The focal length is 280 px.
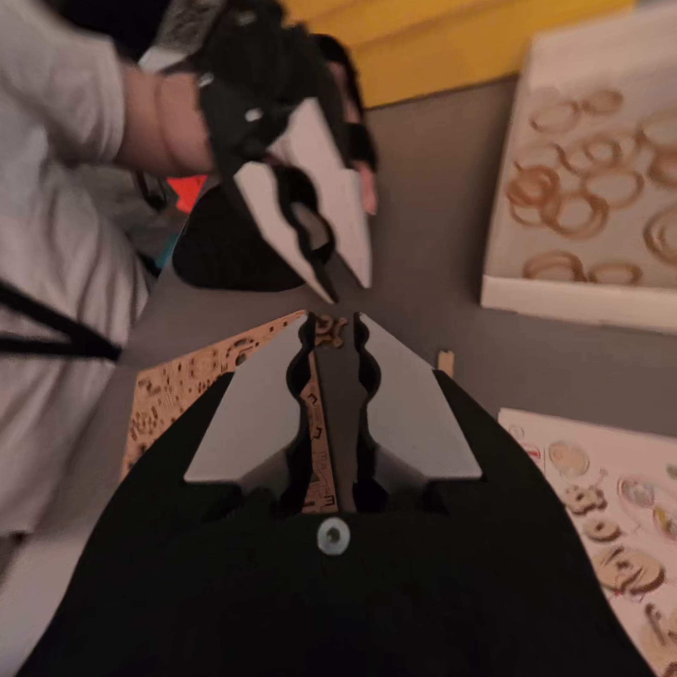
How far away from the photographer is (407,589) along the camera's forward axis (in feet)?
0.14

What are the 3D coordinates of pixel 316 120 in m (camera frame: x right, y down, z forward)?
(-0.012, -0.115, 0.150)

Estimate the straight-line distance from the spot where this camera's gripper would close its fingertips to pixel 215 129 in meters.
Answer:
0.14

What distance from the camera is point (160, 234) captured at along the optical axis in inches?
70.03

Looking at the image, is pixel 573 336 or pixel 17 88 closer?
pixel 573 336

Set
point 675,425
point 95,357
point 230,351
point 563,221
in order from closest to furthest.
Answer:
point 675,425
point 563,221
point 230,351
point 95,357

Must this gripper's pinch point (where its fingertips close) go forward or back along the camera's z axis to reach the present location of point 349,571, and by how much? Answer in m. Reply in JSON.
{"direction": "back", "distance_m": 0.107}

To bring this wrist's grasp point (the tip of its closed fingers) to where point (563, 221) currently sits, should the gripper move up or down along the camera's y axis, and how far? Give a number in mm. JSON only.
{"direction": "up", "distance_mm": 59}

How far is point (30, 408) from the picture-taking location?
232 mm

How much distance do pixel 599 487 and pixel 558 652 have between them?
0.12 meters

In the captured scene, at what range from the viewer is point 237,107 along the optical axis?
0.541 ft

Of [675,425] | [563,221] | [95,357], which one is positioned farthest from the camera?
[95,357]

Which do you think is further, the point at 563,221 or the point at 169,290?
the point at 169,290

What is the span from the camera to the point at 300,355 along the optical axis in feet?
0.33

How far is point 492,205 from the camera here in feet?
0.65

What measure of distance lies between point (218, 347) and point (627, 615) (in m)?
0.27

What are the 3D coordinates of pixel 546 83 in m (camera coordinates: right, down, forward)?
(0.153, -0.188, 0.209)

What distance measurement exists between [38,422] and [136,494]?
275mm

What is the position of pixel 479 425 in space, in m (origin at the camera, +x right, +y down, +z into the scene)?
(0.037, 0.023, 0.075)

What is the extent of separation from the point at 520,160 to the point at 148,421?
0.35 m

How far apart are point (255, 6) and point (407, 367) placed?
197 millimetres

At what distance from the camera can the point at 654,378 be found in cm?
13.4

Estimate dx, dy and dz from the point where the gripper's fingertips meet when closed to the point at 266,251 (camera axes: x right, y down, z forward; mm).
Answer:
(-60, -61, 89)

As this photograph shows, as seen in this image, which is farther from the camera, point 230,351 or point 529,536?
point 230,351

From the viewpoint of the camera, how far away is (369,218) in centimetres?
23.5

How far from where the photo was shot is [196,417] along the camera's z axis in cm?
7.8

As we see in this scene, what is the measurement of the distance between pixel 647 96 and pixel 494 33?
0.11 metres
